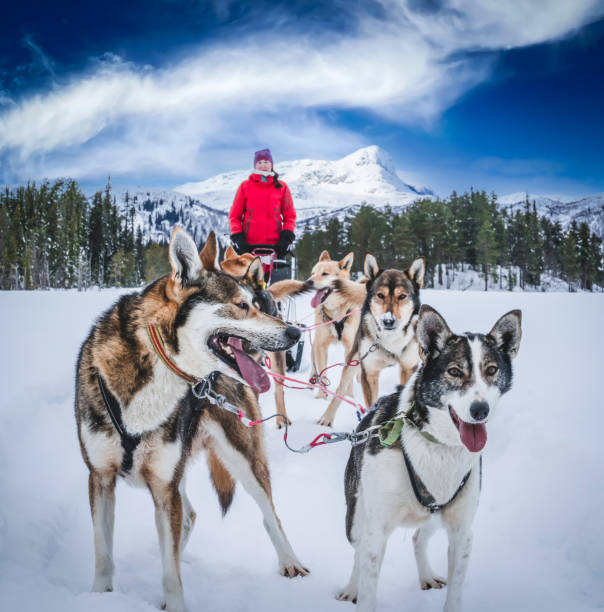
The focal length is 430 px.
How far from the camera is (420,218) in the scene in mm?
45562

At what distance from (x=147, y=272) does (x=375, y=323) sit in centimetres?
5537

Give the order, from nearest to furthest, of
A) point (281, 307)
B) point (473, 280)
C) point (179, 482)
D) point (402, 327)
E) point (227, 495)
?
1. point (179, 482)
2. point (227, 495)
3. point (402, 327)
4. point (281, 307)
5. point (473, 280)

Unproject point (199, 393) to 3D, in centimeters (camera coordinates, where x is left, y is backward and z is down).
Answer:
(54, -224, 46)

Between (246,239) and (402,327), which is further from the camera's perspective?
(246,239)

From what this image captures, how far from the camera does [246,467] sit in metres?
2.47

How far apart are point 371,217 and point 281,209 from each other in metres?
40.3

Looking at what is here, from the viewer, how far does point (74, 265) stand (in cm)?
4797

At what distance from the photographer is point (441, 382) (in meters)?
1.98

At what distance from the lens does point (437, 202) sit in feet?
163

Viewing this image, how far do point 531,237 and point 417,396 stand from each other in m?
59.5

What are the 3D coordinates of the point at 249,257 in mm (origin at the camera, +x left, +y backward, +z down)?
(610, -4938, -563)

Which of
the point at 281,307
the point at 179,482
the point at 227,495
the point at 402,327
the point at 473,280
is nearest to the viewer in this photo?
the point at 179,482

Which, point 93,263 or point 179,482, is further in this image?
point 93,263

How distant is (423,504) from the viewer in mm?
1888

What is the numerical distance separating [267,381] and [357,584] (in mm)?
1175

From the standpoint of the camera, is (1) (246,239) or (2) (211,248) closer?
(2) (211,248)

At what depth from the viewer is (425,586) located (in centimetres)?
225

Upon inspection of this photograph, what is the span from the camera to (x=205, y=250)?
220cm

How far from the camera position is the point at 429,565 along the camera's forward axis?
2.34 m

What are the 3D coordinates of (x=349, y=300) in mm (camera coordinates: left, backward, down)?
(-609, -5449, -71)

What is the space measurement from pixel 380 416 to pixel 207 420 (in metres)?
0.95

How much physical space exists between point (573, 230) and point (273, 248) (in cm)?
6352
